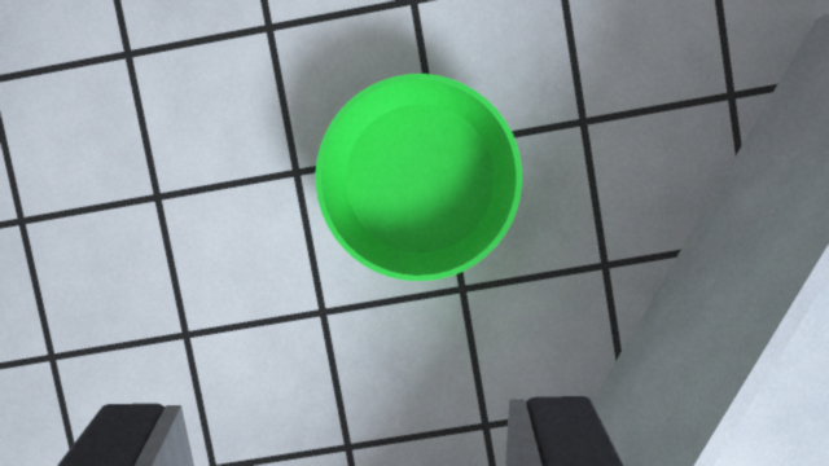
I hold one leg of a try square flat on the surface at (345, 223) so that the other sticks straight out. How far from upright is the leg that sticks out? 73°
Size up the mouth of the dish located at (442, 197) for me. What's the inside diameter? 65 mm
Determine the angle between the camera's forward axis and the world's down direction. 5°
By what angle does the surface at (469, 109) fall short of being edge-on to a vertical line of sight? 19°
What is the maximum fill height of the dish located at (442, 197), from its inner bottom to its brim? 19 mm
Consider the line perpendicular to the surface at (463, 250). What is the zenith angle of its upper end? 70°
